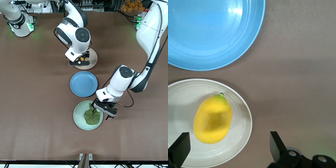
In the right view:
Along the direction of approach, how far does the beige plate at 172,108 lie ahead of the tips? Approximately 8.5 cm.
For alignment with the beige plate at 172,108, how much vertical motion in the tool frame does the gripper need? A correction of 0.6 cm up.
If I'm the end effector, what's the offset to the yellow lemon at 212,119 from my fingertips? It needs 3.0 cm left, 0.2 cm up and 4.4 cm forward.
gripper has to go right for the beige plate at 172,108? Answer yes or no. no
